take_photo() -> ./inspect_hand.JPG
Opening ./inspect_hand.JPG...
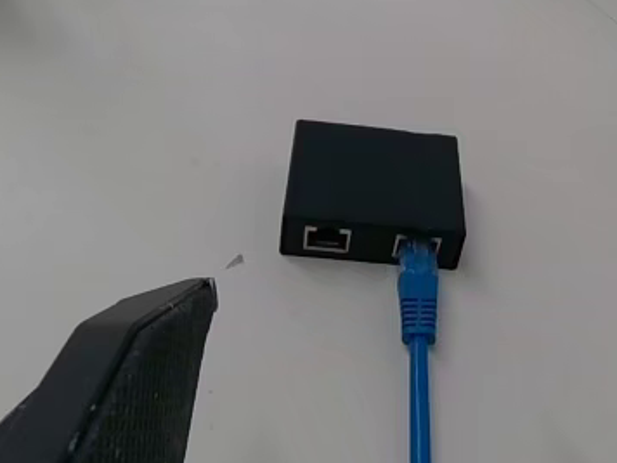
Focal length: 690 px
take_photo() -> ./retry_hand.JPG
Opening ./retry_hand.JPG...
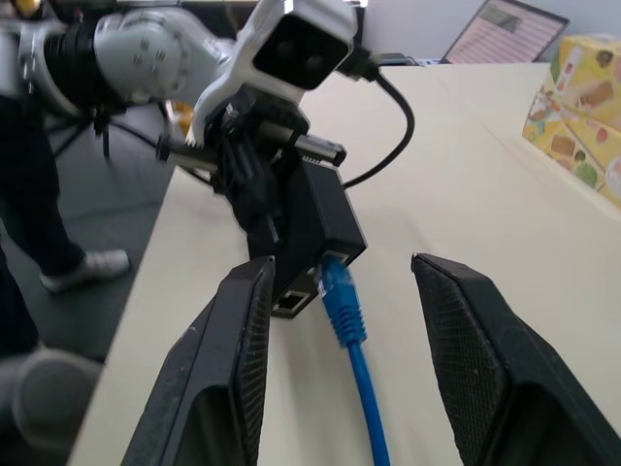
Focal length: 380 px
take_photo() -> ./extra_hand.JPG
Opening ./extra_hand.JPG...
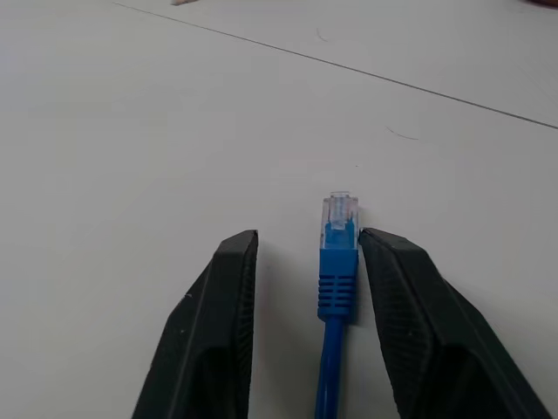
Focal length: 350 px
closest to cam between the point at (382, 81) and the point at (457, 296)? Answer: Should be the point at (457, 296).
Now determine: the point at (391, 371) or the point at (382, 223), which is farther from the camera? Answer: The point at (382, 223), by depth.
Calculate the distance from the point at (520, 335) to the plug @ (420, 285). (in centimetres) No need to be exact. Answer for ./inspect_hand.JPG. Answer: They're about 3 centimetres apart.
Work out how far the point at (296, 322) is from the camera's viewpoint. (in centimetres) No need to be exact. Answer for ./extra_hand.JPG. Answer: That's 10 centimetres.
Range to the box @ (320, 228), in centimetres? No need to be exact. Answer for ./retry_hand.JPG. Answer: Estimated at 15 centimetres.
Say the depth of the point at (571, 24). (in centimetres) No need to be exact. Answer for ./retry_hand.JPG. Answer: 76 centimetres from the camera.
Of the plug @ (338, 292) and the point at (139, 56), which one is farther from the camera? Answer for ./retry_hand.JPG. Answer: Looks like the point at (139, 56).
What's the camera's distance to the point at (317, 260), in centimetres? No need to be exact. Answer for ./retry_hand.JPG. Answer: About 15 centimetres from the camera.
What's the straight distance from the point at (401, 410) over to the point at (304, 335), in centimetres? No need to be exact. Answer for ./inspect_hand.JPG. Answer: It's about 3 centimetres.
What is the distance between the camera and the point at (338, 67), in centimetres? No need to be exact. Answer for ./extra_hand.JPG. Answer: Somewhere near 18 centimetres.
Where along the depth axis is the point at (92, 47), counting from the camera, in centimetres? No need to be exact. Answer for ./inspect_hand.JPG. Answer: Close to 28 centimetres.
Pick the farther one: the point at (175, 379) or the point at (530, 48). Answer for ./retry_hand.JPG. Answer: The point at (530, 48) lies farther out.
